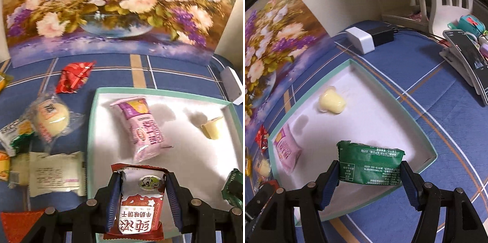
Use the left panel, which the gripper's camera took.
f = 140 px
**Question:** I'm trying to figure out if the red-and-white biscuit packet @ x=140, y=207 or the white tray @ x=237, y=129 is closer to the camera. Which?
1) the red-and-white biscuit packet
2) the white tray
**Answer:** 1

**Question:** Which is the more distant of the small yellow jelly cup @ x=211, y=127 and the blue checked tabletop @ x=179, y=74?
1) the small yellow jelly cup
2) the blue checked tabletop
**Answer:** 2

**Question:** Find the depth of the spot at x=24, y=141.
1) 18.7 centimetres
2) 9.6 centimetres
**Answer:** 1

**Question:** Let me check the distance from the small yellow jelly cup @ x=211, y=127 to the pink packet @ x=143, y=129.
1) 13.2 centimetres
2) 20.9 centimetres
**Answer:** 1

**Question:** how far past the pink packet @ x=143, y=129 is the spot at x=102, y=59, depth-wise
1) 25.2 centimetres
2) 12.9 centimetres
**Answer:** 2

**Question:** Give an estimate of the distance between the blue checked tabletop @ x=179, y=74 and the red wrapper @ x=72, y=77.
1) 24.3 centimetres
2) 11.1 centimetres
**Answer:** 1

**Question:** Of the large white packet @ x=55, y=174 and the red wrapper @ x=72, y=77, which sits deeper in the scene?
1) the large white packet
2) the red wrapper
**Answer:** 2

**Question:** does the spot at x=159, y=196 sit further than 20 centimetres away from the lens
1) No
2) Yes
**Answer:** 1

